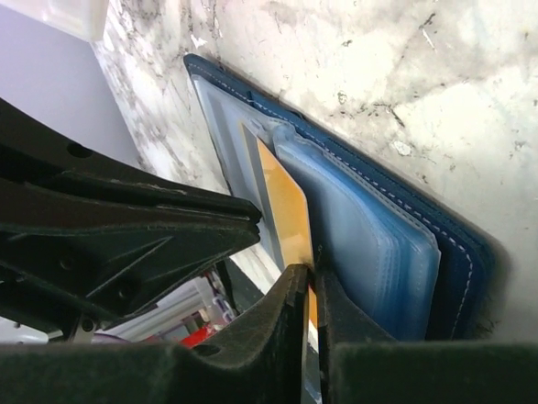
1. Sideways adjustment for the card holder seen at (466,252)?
Just about 0.035 m right.
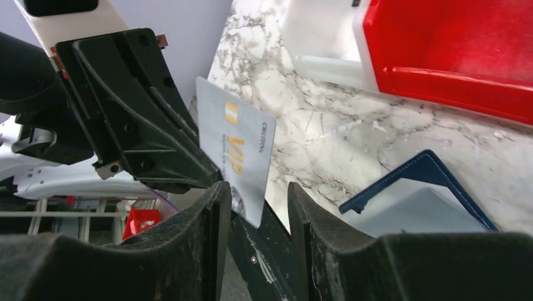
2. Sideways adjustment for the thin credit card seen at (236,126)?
Just about 0.011 m left.
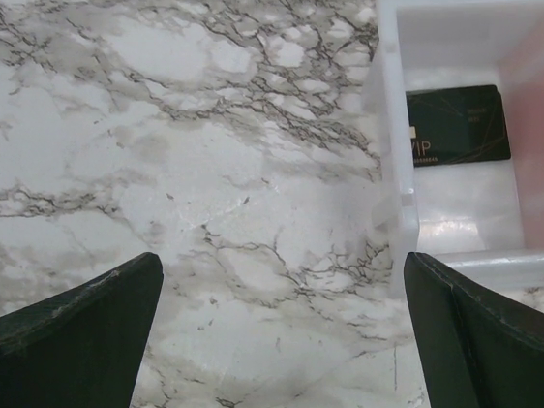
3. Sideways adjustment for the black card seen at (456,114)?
Just about 0.121 m right.
